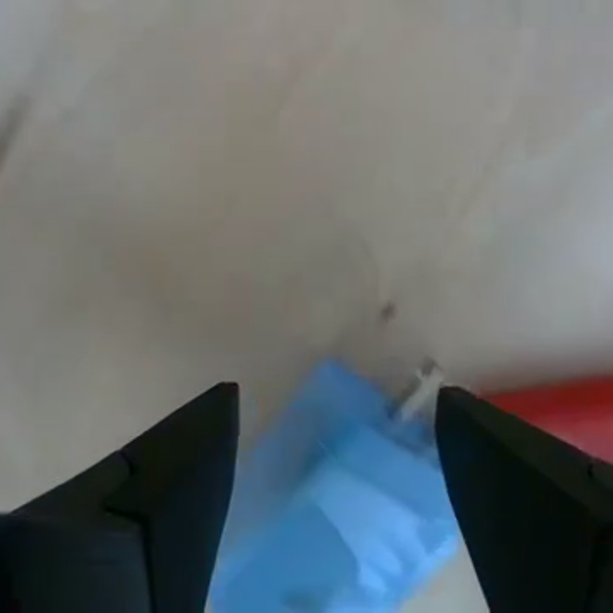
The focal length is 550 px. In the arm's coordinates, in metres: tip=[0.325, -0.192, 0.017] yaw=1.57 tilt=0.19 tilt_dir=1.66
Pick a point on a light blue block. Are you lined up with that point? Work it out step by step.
Light blue block: pixel (341, 509)
Where the gripper would land: (311, 364)
Gap right in the picture ≈ 0.003 m
Gap up in the picture ≈ -0.028 m
Picture right, in the arm's axes = (cos(yaw), sin(yaw)) = (cos(1.57), sin(1.57)) = (0.001, 1.000)
Picture up, in the arm's axes = (-sin(yaw), cos(yaw)) = (-1.000, 0.001)
Move = gap right * picture right + gap up * picture up = 0.003 * (0.001, 1.000) + (-0.028) * (-1.000, 0.001) = (0.028, 0.003) m
Goal = tip + move = (0.325, -0.192) + (0.028, 0.003) = (0.353, -0.189) m
Length of the move = sqrt(0.028^2 + 0.003^2) = 0.028 m
Lined up (within 0.02 m)? 0.028 >= 0.02, so no
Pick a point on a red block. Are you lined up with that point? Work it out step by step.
Red block: pixel (612, 424)
Where the gripper would land: (311, 364)
Gap right in the picture ≈ 0.071 m
Gap up in the picture ≈ -0.015 m
Picture right, in the arm's axes = (cos(yaw), sin(yaw)) = (cos(1.57), sin(1.57)) = (0.001, 1.000)
Picture up, in the arm's axes = (-sin(yaw), cos(yaw)) = (-1.000, 0.001)
Move = gap right * picture right + gap up * picture up = 0.071 * (0.001, 1.000) + (-0.015) * (-1.000, 0.001) = (0.015, 0.071) m
Goal = tip + move = (0.325, -0.192) + (0.015, 0.071) = (0.340, -0.121) m
Length of the move = sqrt(0.015^2 + 0.071^2) = 0.073 m
Lined up (within 0.02 m)? 0.073 >= 0.02, so no
